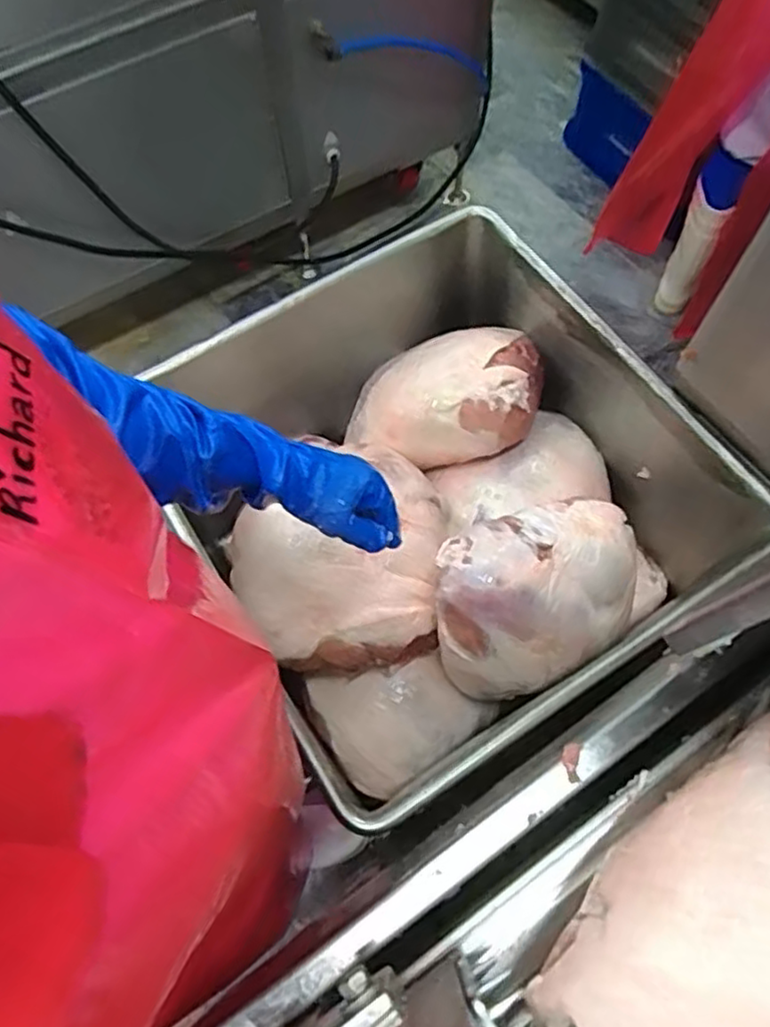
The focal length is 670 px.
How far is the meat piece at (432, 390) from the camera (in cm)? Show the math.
Endpoints: (349, 420), (542, 383)
True size ~ 31.7 cm
Apparent size = sqrt((542 - 349)**2 + (420 - 383)**2) = 197 px
Depth = focal length * true size / apparent size = 670 * 31.7 / 197 = 107.8 cm
